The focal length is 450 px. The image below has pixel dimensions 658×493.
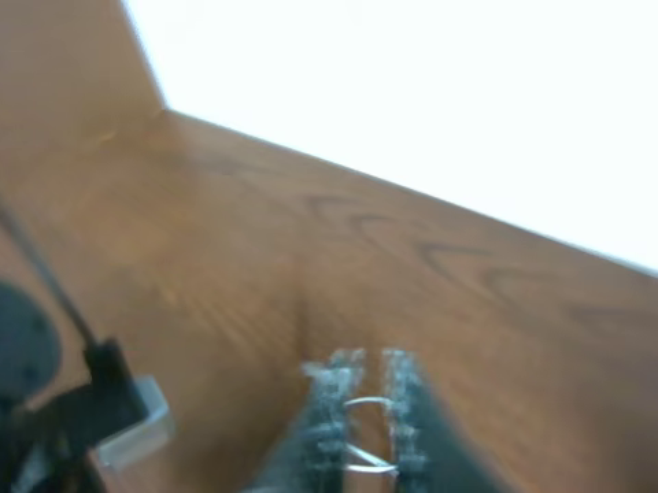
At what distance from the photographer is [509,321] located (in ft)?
1.567

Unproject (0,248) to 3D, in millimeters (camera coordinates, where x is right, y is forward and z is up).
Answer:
(-510, 723, -3)

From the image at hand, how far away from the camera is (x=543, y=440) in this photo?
38.5cm

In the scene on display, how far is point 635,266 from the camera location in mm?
497

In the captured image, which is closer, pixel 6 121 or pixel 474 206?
pixel 474 206

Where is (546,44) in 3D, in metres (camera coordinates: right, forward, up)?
(0.216, 0.424, 0.201)

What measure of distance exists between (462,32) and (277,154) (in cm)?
41.1

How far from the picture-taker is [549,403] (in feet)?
1.335

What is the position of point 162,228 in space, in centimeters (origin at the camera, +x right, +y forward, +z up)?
(-25.3, 69.7, 2.8)

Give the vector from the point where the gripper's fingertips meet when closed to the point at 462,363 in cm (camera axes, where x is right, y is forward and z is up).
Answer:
(13.3, 35.8, -8.7)

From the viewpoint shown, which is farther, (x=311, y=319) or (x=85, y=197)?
(x=85, y=197)

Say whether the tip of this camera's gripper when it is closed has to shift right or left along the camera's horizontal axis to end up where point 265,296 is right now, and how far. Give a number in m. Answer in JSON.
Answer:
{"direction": "left", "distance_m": 0.084}

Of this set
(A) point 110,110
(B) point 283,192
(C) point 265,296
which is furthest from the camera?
(A) point 110,110

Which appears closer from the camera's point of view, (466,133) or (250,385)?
(250,385)

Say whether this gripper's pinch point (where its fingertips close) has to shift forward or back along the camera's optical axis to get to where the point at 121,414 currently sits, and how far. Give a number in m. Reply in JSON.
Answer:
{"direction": "forward", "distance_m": 0.165}

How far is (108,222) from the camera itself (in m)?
0.727

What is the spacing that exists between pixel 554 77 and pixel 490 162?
0.428 feet

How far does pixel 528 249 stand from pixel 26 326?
51.6 cm

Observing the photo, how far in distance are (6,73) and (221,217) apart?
45.7cm

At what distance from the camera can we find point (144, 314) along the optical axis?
1.884 feet

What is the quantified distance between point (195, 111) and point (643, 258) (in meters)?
0.822

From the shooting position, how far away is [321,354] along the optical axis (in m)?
0.489

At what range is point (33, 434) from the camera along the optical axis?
0.262 metres

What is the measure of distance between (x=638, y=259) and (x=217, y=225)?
0.561m

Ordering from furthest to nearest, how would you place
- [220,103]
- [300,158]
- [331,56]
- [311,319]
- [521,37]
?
[220,103], [300,158], [331,56], [311,319], [521,37]

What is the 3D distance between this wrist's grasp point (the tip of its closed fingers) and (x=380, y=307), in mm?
431

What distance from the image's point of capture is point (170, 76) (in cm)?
90.3
